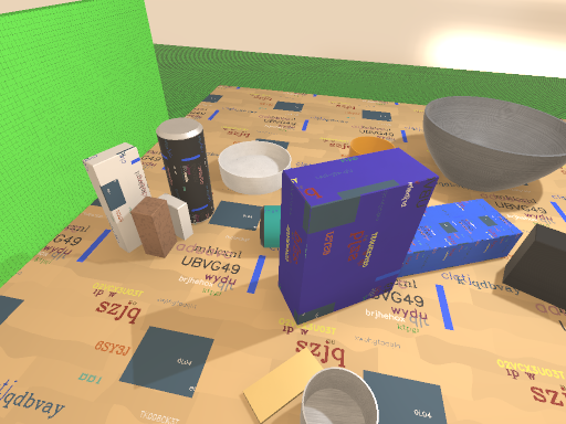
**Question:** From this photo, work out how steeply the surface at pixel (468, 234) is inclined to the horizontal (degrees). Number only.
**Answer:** 0

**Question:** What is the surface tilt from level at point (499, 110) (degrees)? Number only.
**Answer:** 77

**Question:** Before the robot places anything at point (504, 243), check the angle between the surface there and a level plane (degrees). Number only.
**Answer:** 90

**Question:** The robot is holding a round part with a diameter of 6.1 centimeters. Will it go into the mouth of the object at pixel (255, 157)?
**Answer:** Yes.

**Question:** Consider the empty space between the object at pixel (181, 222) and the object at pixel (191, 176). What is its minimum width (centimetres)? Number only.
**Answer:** 0.7

